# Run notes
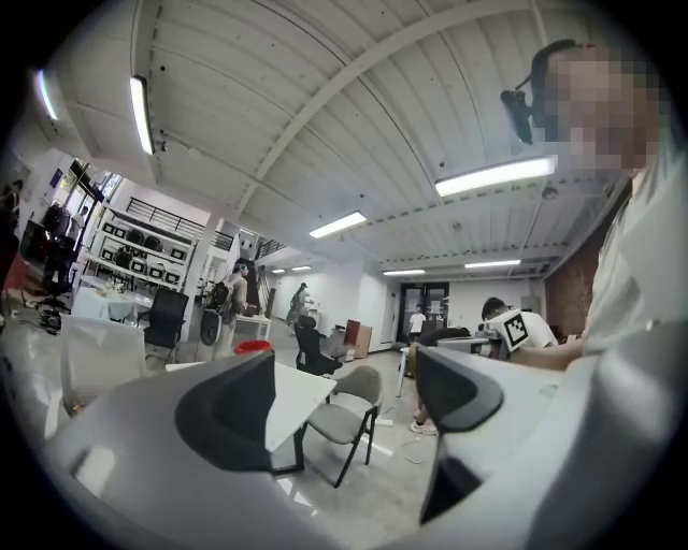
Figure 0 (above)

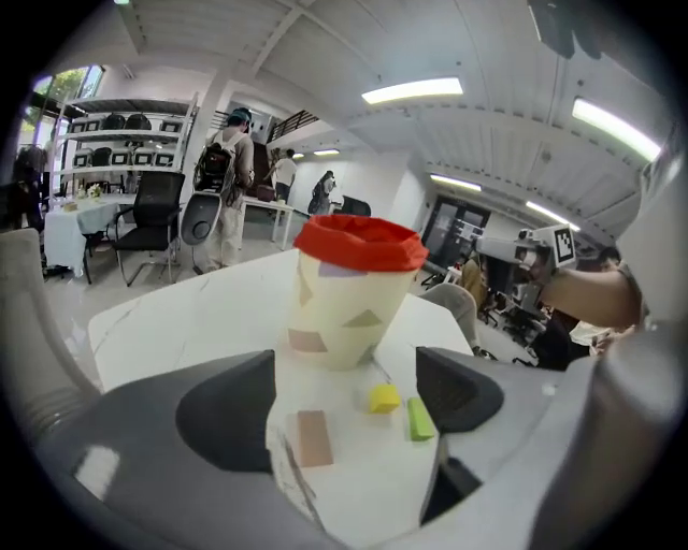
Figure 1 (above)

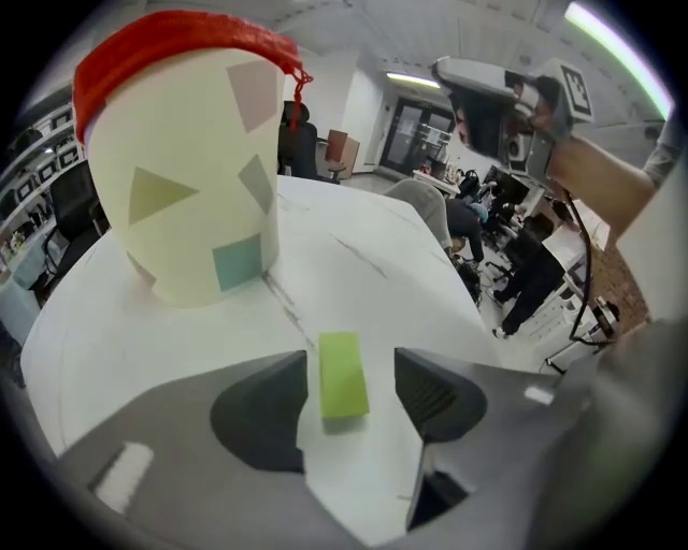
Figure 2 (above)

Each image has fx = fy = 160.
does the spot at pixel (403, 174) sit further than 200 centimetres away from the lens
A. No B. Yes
B
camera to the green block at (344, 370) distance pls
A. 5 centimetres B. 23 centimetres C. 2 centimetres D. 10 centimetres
D
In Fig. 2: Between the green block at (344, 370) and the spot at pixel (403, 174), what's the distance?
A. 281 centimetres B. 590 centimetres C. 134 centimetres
B
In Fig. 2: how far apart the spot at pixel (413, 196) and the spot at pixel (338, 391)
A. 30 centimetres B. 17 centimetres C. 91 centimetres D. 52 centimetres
C
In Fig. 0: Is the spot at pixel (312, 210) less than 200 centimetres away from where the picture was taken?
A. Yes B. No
B
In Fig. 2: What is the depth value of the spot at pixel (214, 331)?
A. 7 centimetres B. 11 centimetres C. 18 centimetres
B
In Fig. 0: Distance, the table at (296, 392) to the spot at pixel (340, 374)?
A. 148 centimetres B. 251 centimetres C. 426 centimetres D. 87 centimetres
B
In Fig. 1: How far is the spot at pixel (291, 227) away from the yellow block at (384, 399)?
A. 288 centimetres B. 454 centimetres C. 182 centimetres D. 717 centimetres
B
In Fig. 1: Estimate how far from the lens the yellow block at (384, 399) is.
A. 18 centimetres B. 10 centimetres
A
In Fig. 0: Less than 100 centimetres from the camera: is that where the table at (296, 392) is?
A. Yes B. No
A
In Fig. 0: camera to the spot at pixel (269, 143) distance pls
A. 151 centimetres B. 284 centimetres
A
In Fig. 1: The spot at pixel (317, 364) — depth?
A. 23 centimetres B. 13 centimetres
A
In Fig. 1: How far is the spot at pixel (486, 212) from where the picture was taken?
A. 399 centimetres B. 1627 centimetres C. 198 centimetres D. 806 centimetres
A
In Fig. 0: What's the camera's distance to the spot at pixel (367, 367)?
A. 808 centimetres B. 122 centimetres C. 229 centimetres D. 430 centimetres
B
